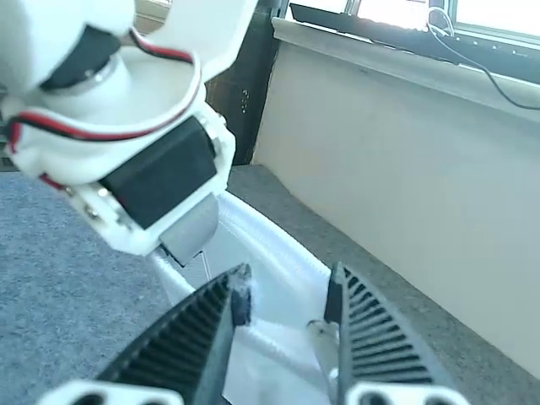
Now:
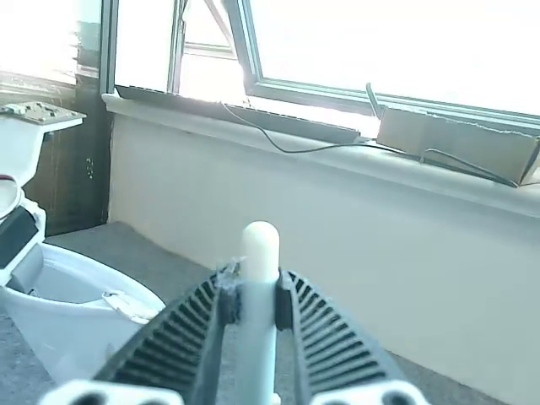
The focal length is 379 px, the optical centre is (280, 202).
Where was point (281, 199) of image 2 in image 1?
[480, 175]
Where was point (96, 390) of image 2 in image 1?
on the gripper
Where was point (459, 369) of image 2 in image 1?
out of view
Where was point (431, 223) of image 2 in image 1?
out of view
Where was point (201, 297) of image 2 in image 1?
on the gripper
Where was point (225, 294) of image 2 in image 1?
on the gripper
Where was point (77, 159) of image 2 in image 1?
[234, 88]
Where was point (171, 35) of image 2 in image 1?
out of view
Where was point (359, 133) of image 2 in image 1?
out of view
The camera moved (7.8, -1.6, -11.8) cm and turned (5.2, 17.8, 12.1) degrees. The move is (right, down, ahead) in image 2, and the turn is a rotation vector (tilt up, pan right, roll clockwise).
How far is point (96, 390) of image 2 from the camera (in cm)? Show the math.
Match in image 1: it moves with the camera, so can't triangulate
Depth by eye ≈ 7.3 cm
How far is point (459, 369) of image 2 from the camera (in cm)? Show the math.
Match in image 1: out of view, so can't triangulate
Depth by eye ≈ 51.3 cm
